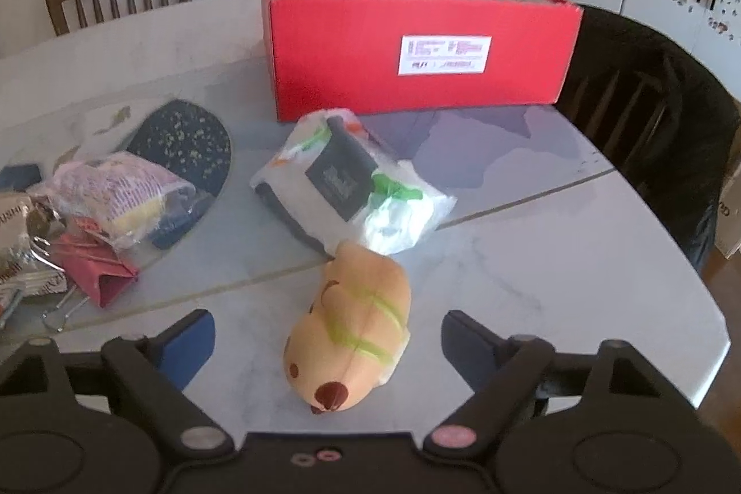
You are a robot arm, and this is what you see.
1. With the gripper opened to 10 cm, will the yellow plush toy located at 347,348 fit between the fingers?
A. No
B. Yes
B. Yes
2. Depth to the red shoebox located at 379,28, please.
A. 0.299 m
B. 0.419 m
A. 0.299 m
